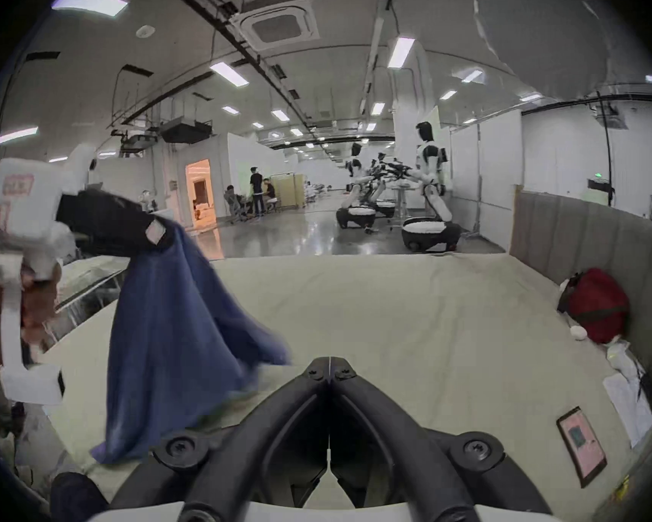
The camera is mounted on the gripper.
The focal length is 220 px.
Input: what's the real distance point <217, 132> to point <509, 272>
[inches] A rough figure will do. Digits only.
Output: 342
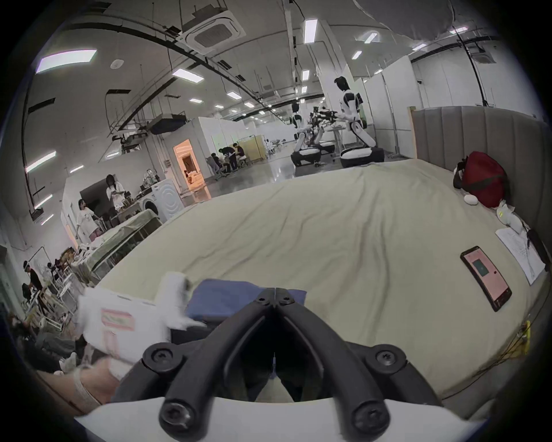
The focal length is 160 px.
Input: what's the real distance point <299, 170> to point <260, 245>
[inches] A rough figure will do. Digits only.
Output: 133
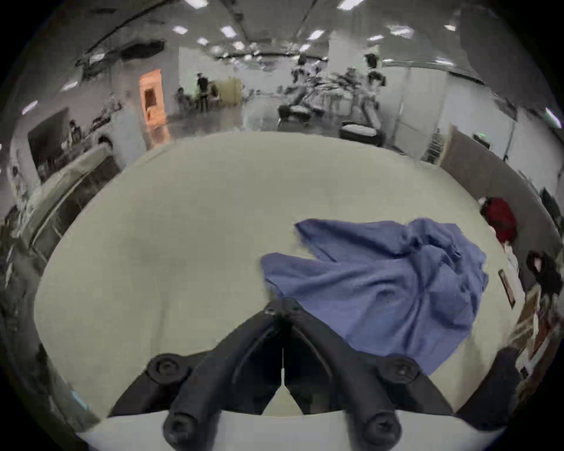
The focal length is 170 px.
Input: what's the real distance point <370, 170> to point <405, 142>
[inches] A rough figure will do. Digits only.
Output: 119
